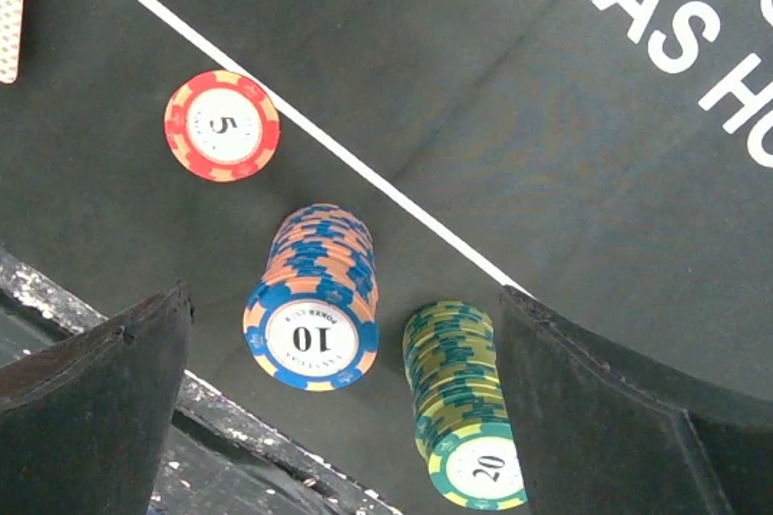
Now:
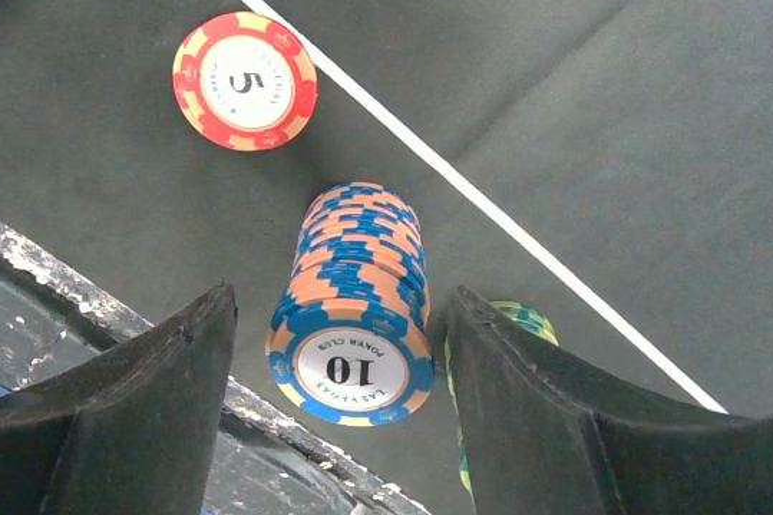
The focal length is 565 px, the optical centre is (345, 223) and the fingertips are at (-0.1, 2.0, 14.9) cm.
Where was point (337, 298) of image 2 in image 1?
[297, 277]
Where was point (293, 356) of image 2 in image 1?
[265, 329]
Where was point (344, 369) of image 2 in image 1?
[307, 337]
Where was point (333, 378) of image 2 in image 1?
[298, 346]
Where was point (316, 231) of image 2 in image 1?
[283, 239]
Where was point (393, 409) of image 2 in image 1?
[349, 371]
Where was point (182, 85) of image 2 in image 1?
[172, 130]
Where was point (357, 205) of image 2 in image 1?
[316, 218]
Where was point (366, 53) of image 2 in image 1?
[317, 98]
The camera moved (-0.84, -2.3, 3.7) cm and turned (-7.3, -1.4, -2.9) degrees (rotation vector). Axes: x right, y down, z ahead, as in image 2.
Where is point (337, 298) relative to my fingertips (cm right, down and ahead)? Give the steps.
Same point in image 1: (297, 277)
Lens distortion: small
Without the rotation = (297, 277) rotated by (7.3, 1.4, 2.9) degrees = (310, 203)
Disparity in y = 203 − 298 = -95 px
Pixels from centre = 203 − 223 = -20 px
Depth = (focal length × move down − pixels from centre × move ahead) ÷ disparity = (565 × (-2.3) − (-20) × 3.7) ÷ (-95) = (-1299.5 − (-74)) ÷ (-95) = -1225.5 ÷ (-95) = 12.9 cm
Right of the camera = (x − centre x) × depth ÷ focal length = (337 − 345) × 12.9 ÷ 565 = -0.2 cm
Down from the camera = (y − centre y) × depth ÷ focal length = (298 − 223) × 12.9 ÷ 565 = 1.7 cm
Offset = (right, down, depth) − fingertips = (-0.2, 1.7, 12.9) − (-0.1, 2.0, 14.9) = (-0.1, -0.3, -2.0) cm
If I closed now, would that point be between the fingertips? maybe
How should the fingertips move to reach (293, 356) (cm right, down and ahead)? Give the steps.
Same point in image 1: (265, 329)
Lens distortion: small
Without the rotation = (265, 329) rotated by (7.3, 1.4, 2.9) degrees = (277, 252)
Disparity in y = 252 − 356 = -104 px
Pixels from centre = 252 − 223 = 29 px
Depth = (focal length × move down − pixels from centre × move ahead) ÷ disparity = (565 × (-2.3) − 29 × 3.7) ÷ (-104) = (-1299.5 − 107.3) ÷ (-104) = -1406.8 ÷ (-104) = 13.5 cm
Right of the camera = (x − centre x) × depth ÷ focal length = (293 − 345) × 13.5 ÷ 565 = -1.2 cm
Down from the camera = (y − centre y) × depth ÷ focal length = (356 − 223) × 13.5 ÷ 565 = 3.2 cm
Offset = (right, down, depth) − fingertips = (-1.2, 3.2, 13.5) − (-0.1, 2.0, 14.9) = (-1.1, 1.2, -1.4) cm
If I closed now, would that point be between the fingertips? yes
